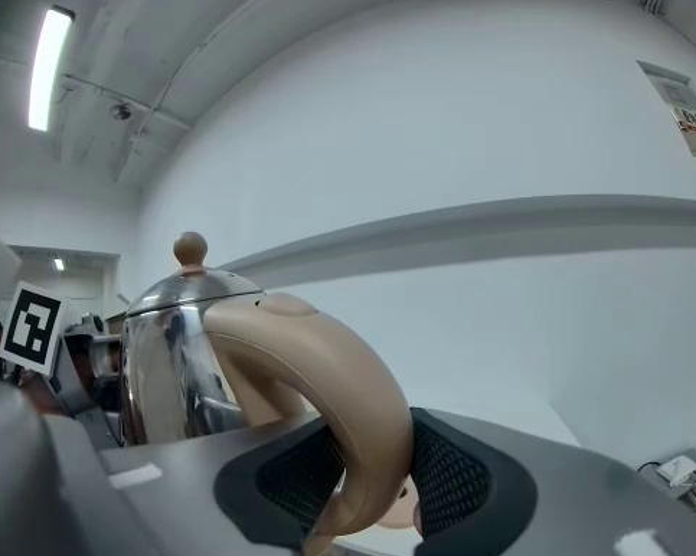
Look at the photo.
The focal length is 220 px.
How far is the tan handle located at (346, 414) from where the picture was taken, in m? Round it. 0.07 metres
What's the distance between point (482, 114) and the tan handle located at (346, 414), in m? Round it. 0.89 metres
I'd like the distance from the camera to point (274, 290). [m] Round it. 1.10 metres
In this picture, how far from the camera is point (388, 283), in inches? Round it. 32 inches
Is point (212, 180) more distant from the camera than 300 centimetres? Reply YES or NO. NO
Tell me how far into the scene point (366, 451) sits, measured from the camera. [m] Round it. 0.07 metres
